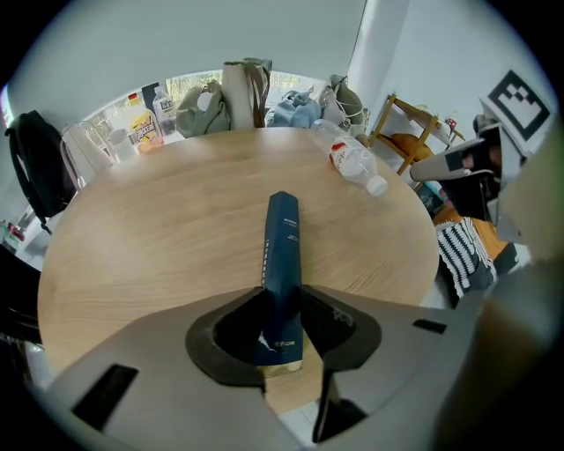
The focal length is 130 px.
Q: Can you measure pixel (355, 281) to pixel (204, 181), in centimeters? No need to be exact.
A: I'd say 25 cm.
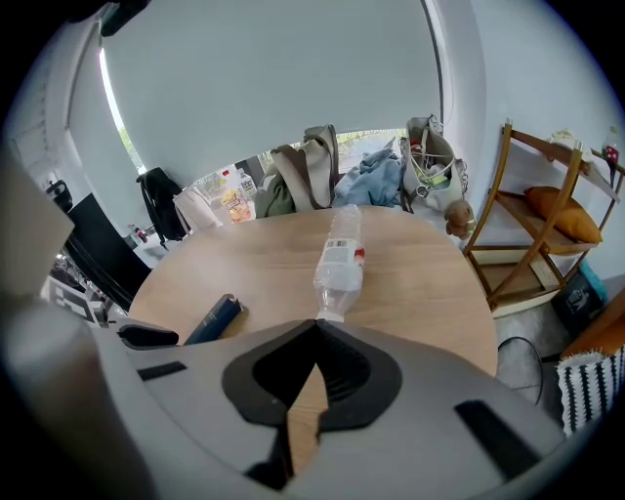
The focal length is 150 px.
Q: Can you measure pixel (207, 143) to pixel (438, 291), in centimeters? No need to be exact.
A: I'd say 96 cm.
